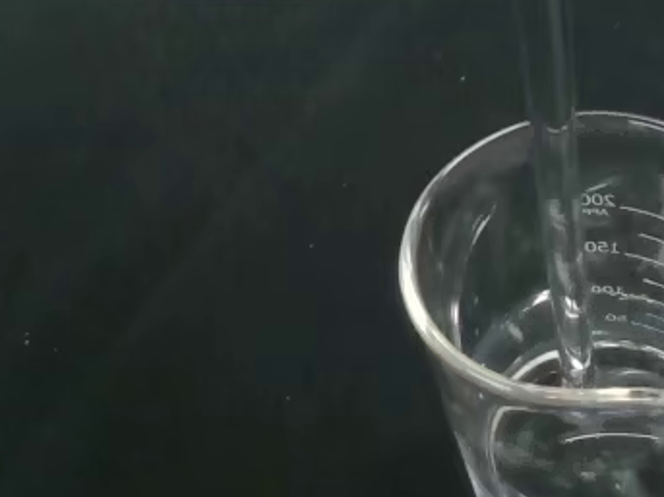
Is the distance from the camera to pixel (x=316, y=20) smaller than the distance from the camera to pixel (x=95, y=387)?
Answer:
no
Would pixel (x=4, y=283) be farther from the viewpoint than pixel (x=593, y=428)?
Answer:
yes
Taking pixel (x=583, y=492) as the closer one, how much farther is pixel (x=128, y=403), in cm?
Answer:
11.2 cm
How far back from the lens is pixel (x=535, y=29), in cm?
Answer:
38.2 cm
